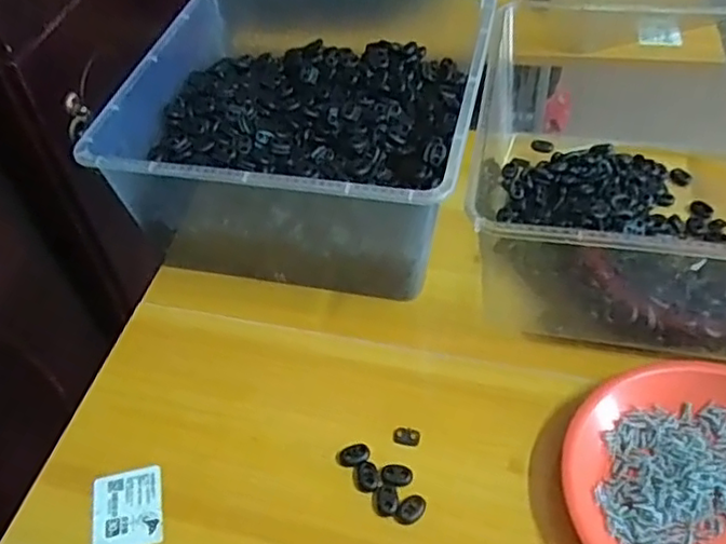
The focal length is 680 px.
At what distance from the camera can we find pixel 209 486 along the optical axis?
0.48 m

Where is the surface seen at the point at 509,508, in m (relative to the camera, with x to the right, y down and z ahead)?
(0.100, 0.162, 0.464)

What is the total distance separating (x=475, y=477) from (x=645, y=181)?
34.4 cm

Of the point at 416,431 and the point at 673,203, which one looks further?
the point at 673,203

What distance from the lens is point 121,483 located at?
48.9 cm

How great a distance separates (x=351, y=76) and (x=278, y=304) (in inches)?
9.69

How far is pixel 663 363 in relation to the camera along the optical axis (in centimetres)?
51.6

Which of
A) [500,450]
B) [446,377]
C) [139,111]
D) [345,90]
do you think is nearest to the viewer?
[500,450]

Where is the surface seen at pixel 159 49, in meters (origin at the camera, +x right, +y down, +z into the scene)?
(-0.192, -0.210, 0.633)

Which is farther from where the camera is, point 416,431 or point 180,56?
point 180,56

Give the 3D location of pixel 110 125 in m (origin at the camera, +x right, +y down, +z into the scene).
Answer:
(-0.214, -0.124, 0.568)

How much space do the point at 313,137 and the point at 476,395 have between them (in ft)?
0.93

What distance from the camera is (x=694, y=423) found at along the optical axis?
493 millimetres

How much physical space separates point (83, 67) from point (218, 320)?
11.82 inches

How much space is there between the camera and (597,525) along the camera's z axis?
1.434ft

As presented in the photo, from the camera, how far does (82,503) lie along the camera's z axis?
47.9 cm

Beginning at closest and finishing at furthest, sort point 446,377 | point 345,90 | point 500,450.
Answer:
point 500,450 → point 446,377 → point 345,90

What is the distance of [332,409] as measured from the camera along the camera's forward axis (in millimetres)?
522

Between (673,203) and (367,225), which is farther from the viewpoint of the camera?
(673,203)

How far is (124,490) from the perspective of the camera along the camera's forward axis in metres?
0.48

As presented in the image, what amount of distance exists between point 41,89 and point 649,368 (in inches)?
22.54

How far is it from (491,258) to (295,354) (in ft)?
0.63

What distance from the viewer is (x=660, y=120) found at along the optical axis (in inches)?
61.81
